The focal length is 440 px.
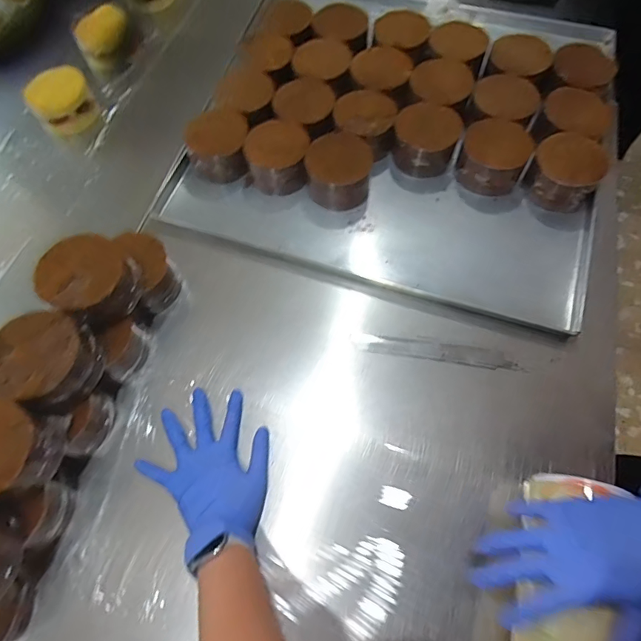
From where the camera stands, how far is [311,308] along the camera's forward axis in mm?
600

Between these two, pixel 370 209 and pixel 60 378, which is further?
pixel 370 209

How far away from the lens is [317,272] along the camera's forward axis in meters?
0.60

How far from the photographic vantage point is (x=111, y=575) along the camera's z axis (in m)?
0.47

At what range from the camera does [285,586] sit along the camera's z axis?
0.45m

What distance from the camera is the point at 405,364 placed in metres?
0.56

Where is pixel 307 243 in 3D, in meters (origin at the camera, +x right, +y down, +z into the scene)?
(-0.018, -0.108, 0.622)

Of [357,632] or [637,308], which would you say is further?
[637,308]

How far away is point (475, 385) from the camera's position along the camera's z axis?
1.793ft

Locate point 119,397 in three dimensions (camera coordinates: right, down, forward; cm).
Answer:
(-25.2, 9.6, 55.1)

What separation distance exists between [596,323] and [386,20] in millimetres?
580

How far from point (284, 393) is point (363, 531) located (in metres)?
0.18

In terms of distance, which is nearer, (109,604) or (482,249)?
(109,604)

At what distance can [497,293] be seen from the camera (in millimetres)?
592

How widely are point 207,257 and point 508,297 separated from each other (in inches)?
16.36

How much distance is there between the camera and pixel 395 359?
56.2 centimetres

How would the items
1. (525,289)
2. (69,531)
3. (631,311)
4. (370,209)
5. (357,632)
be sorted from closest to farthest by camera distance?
(357,632)
(69,531)
(525,289)
(370,209)
(631,311)

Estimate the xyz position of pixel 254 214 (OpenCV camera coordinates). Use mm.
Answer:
(-97, -157, 651)

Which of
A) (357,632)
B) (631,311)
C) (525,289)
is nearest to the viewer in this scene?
(357,632)

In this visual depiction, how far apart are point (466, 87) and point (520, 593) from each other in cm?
66.2

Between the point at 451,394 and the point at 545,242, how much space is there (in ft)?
0.88

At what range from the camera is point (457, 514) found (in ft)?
1.60

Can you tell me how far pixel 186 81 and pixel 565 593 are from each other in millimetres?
1075
